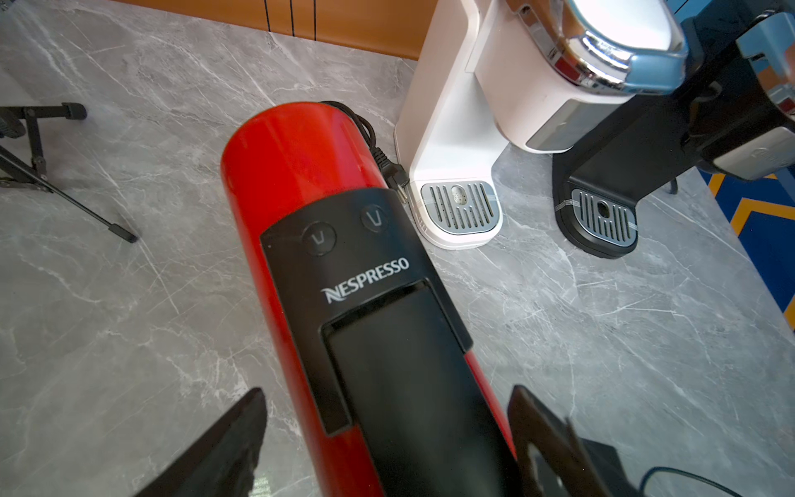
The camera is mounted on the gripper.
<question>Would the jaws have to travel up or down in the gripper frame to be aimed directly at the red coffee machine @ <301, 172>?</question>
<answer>up</answer>
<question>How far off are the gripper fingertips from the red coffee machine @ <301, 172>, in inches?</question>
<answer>approx. 3.5 in</answer>
